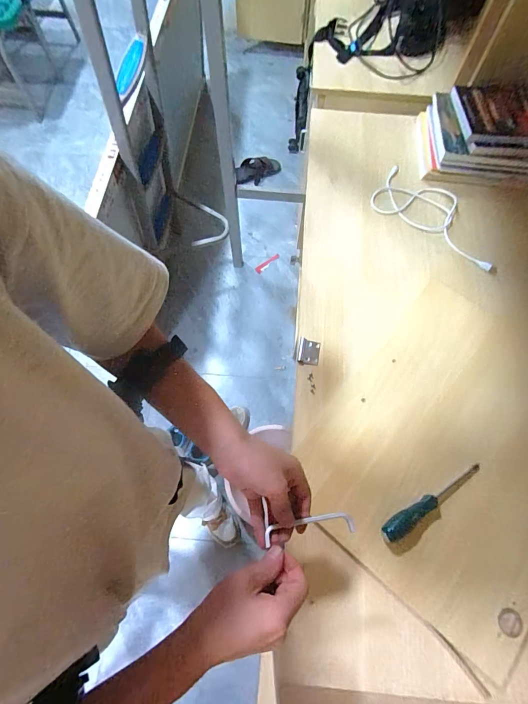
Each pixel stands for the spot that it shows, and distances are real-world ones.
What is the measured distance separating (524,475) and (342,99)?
0.984 m

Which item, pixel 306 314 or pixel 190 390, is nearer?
pixel 190 390

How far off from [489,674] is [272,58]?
8.492 feet

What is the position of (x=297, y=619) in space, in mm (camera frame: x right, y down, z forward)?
(47, 374, 488)

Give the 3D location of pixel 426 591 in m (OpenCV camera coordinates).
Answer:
(0.232, 0.341, 0.497)

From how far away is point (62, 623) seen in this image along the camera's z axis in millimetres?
228

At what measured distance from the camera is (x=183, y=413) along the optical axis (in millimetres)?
374

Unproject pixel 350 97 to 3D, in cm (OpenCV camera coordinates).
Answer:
(23.3, -68.3, 93.8)

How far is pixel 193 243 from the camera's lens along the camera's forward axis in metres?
1.390

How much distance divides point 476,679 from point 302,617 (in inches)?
9.44

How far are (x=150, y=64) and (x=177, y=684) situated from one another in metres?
1.351

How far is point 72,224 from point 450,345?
0.615m

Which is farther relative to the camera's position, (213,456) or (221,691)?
(221,691)

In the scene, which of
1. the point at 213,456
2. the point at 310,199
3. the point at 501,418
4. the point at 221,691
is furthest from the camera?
the point at 221,691

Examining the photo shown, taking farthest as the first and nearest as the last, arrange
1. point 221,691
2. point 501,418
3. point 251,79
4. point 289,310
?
point 251,79 > point 289,310 > point 221,691 > point 501,418

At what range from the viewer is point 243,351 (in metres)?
1.450

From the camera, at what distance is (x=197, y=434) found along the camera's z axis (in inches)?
14.73

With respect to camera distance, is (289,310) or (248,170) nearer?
(289,310)

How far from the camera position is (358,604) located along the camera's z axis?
490 mm

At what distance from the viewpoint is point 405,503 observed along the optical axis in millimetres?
527

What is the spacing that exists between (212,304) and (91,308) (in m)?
1.238

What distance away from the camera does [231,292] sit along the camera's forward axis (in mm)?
1521

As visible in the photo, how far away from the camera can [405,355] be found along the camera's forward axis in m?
0.624
